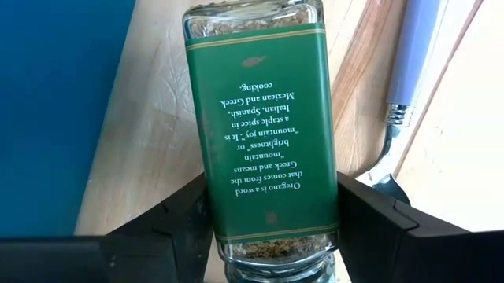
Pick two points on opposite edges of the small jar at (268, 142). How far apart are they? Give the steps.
Actual size ≈ 4.0 cm
Opposite edges: (202, 148), (331, 137)
Size in the image = sqrt((331 - 202)^2 + (148 - 137)^2) = 129 px
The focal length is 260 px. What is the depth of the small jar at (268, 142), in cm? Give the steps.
Distance = focal length * actual size / size in the image = 260 * 4.0 / 129 = 8.1 cm
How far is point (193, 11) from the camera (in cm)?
7.4
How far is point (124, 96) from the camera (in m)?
0.121
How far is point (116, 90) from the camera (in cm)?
12.0
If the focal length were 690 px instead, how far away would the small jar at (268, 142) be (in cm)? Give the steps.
Distance = focal length * actual size / size in the image = 690 * 4.0 / 129 = 21.4 cm
